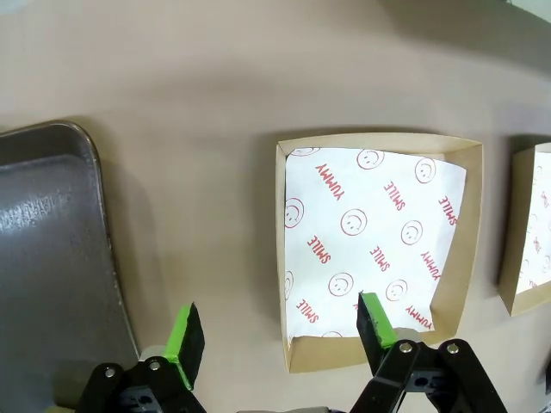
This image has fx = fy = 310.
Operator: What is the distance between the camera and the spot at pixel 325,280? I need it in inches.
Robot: 7.9 inches.
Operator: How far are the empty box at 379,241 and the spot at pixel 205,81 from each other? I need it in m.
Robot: 0.149 metres.
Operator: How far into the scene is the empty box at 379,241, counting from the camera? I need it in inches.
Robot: 7.8 inches.
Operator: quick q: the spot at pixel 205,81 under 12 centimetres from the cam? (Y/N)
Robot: N.
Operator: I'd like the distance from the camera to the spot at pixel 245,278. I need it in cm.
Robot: 19.6 centimetres.
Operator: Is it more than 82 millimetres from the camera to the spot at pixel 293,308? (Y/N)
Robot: Y.
